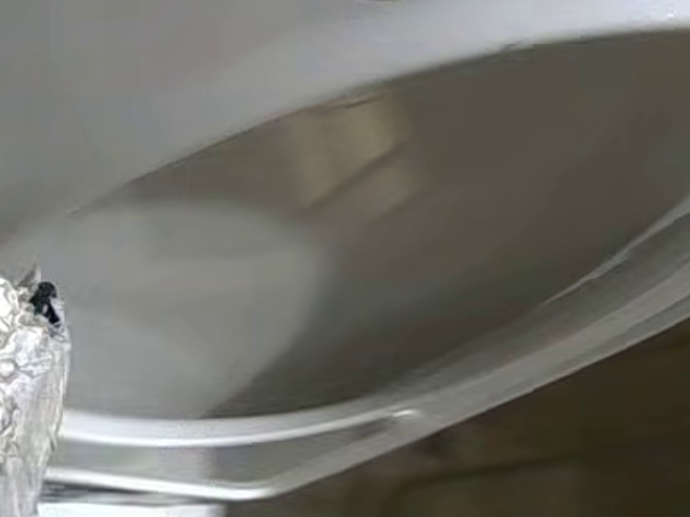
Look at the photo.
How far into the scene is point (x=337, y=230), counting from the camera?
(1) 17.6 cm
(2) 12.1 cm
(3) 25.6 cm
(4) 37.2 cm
4
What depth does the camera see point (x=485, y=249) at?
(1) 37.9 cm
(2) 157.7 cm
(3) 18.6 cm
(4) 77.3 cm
1
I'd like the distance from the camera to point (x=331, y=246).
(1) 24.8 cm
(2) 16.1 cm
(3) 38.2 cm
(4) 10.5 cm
3
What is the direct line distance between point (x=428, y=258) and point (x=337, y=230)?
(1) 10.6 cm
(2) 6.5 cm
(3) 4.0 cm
3
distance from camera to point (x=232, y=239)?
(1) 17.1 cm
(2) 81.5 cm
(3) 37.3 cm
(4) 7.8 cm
3
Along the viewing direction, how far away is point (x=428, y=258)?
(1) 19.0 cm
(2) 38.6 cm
2
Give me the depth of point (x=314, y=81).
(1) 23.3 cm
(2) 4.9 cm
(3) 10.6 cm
1
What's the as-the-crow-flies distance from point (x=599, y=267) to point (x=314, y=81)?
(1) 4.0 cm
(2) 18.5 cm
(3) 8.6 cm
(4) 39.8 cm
2
